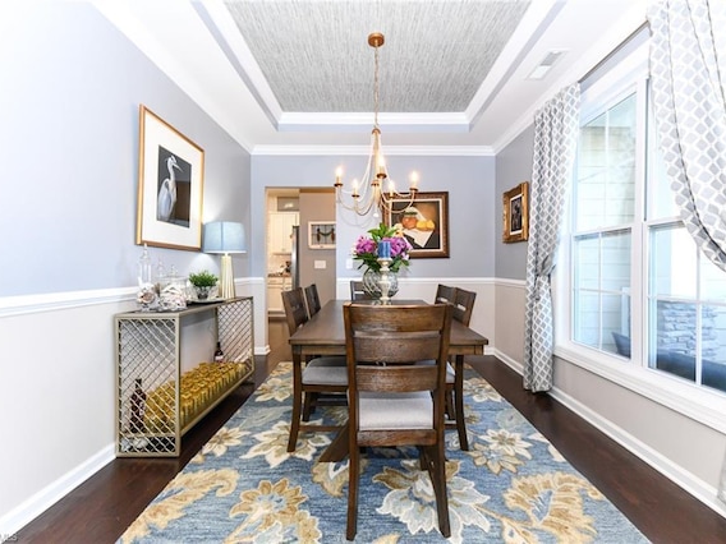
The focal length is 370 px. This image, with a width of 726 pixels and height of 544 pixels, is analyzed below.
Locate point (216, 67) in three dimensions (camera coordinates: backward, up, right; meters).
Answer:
(-2.70, 1.48, -1.05)

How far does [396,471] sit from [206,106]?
311cm

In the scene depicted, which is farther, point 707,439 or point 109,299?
point 109,299

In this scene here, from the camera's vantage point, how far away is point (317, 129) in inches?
154

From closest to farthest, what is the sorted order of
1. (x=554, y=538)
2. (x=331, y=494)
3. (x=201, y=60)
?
(x=554, y=538), (x=331, y=494), (x=201, y=60)

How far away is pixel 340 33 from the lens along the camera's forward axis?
8.23 ft

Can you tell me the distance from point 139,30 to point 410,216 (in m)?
2.00

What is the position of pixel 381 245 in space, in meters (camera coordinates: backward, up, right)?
(-2.20, 0.16, 0.11)

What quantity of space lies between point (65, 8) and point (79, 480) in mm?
2229

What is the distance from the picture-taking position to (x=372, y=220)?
178 inches

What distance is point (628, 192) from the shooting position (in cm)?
233

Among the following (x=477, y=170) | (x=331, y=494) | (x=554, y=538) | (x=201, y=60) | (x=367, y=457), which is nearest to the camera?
(x=554, y=538)

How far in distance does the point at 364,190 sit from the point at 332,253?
2.32m

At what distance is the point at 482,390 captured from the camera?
3.11 meters

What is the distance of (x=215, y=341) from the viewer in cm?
342

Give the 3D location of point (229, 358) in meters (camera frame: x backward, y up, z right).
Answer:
(-3.51, -0.81, -1.25)

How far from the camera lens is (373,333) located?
1.41 meters

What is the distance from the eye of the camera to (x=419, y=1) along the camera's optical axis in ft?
7.26

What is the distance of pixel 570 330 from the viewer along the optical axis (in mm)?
2920

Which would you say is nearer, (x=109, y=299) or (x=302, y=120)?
(x=109, y=299)

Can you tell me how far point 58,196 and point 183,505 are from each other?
150 centimetres

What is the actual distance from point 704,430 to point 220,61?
3.52 metres

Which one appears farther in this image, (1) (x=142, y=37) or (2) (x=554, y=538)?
(1) (x=142, y=37)
